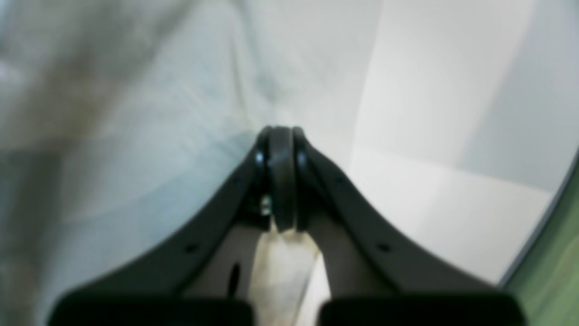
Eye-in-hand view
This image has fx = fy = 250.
What depth does the camera see point <67, 258> at (cm)? I'd say 11.4 cm.
Depth reading at point <51, 32> (cm)? Maybe 10.1 cm.
Tell me the distance from the viewpoint to point <84, 121>. Report lengths in cm. 10.9 cm, roughly.
Farther one, point <537, 173> or point <339, 127>? Point <537, 173> is more distant.
Can you see whether point <427, 74> or point <93, 82> is farther from the camera? Point <427, 74>, by depth.
